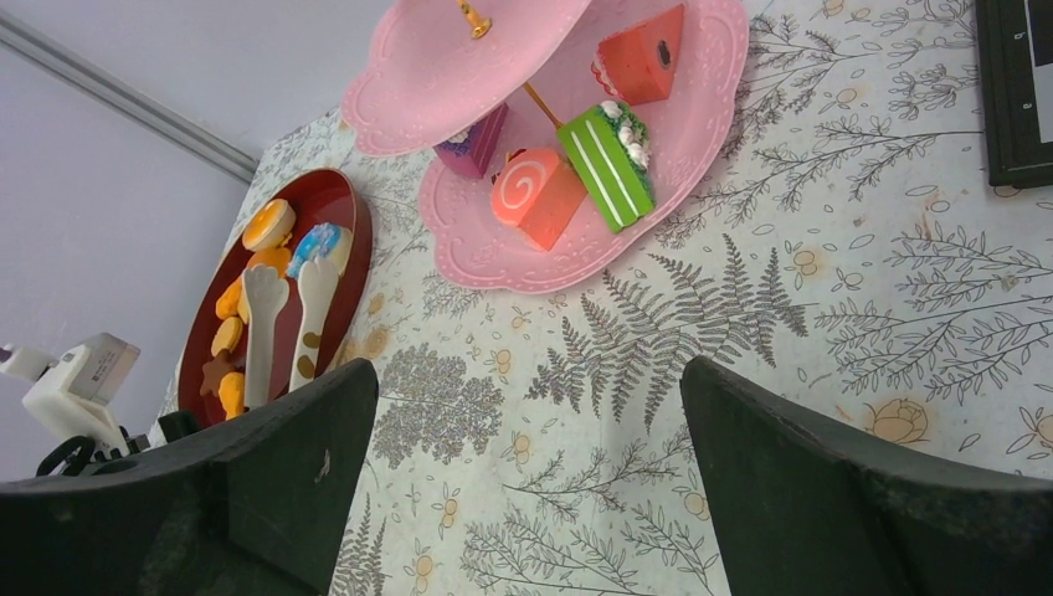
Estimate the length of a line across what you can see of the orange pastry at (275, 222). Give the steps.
Physical span: about 6.5 cm
Edge pixels: (248, 249), (291, 207)
Span in pixels = sqrt((291 - 248)^2 + (249 - 207)^2) = 60 px
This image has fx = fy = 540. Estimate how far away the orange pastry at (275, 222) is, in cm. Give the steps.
Distance from the camera = focal length * physical span / span in pixels = 540 * 6.5 / 60 = 58.5 cm
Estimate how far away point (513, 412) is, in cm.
32.2
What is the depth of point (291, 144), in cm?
75.6
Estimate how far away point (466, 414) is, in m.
0.34
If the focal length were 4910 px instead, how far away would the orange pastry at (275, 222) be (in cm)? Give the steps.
Distance from the camera = focal length * physical span / span in pixels = 4910 * 6.5 / 60 = 531.9 cm
